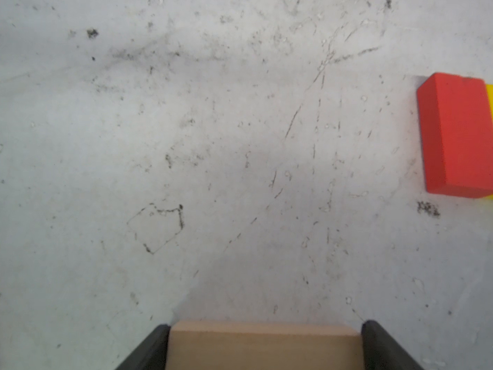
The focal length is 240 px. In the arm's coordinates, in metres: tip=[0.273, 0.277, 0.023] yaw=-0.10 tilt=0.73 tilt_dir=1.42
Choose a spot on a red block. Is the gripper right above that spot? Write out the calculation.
Red block: pixel (459, 147)
Where the gripper would land: (261, 334)
Error right in the image ≈ 0.099 m
Error up in the image ≈ 0.077 m
Image right, in the arm's axes = (cos(yaw), sin(yaw)) = (cos(-0.10), sin(-0.10)) = (0.995, -0.100)
Image up, in the arm's axes = (-sin(yaw), cos(yaw)) = (0.100, 0.995)
Move = error right × image right + error up × image up = 0.099 × (0.995, -0.100) + 0.077 × (0.100, 0.995) = (0.106, 0.067) m
New position = tip + move = (0.273, 0.277) + (0.106, 0.067) = (0.379, 0.344) m
Distance to move = √(0.106² + 0.067²) = 0.125 m
Lined up (within 0.02 m)? 0.125 ≥ 0.02, so no
